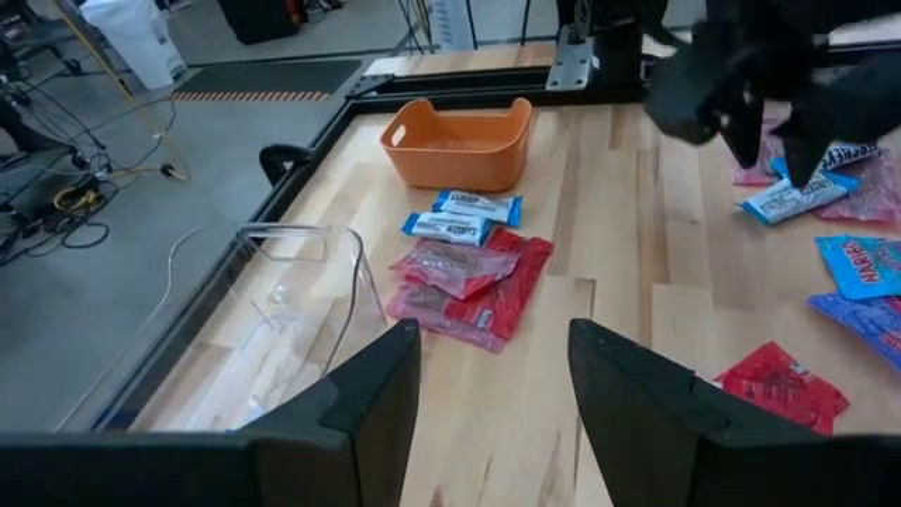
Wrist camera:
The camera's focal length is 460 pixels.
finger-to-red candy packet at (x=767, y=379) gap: 10.7 inches
